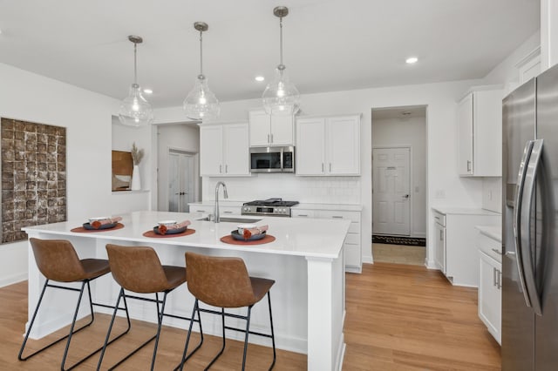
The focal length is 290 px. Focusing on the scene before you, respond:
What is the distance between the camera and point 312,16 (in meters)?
2.54

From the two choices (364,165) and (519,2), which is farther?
(364,165)

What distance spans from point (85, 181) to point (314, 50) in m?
3.98

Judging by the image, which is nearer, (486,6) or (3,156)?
(486,6)

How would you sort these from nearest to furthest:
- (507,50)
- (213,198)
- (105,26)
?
1. (105,26)
2. (507,50)
3. (213,198)

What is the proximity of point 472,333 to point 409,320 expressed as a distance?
0.50 metres

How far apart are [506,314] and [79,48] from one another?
4396mm

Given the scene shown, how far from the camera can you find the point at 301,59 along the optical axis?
3.43 metres

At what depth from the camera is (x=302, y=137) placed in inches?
177

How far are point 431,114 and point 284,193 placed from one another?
2.55 m

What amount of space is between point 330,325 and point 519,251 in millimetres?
1002

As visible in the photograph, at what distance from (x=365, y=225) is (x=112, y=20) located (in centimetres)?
400

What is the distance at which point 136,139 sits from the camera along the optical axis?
569 centimetres

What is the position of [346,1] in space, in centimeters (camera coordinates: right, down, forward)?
(54, -147, 232)

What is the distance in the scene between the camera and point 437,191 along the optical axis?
4297 mm

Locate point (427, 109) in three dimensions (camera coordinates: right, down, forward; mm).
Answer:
(2213, -1136, 4328)

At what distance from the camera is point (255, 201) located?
4.77m

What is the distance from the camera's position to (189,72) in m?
3.86

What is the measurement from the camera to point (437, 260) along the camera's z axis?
4.18 m

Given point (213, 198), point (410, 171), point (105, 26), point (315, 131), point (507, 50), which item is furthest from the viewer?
point (410, 171)

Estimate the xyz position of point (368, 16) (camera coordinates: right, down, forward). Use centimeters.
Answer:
(78, -148, 254)

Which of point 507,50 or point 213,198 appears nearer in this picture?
point 507,50

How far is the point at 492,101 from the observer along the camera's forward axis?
351cm
